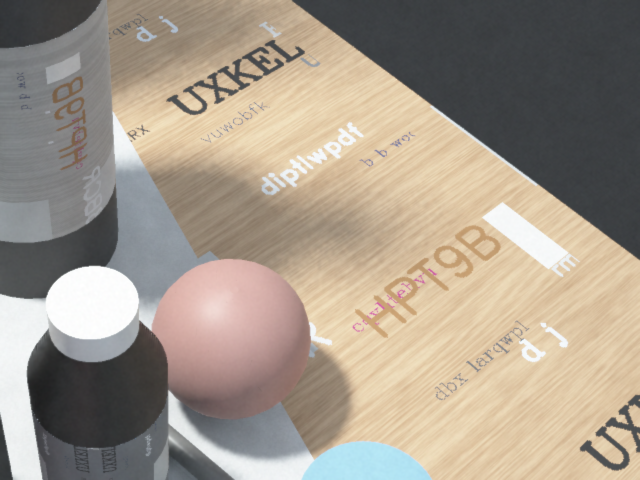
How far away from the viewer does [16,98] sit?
472 millimetres

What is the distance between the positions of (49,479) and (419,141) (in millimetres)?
283

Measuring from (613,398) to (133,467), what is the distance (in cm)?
22.9

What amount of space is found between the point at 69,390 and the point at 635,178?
58.87 inches

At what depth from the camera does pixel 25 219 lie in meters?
0.525

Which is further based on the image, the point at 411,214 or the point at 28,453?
the point at 411,214

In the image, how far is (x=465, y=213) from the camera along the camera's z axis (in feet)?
2.061

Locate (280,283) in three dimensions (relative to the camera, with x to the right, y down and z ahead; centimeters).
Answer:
(-1.6, 1.8, 51.1)

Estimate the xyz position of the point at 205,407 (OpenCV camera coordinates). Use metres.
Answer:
(-0.046, 0.068, 0.503)

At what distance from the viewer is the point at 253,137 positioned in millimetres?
649

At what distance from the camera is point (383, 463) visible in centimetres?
26.4

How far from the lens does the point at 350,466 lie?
26.3 centimetres

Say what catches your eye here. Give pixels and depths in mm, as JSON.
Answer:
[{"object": "ball", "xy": [232, 338], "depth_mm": 489}]

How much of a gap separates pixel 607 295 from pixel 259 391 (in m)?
0.196

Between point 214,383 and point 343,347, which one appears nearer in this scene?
point 214,383

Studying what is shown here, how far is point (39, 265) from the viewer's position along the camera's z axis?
1.804 ft

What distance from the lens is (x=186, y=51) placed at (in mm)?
687

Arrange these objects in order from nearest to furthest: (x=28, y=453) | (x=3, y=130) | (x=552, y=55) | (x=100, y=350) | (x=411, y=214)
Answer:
(x=100, y=350), (x=3, y=130), (x=28, y=453), (x=411, y=214), (x=552, y=55)
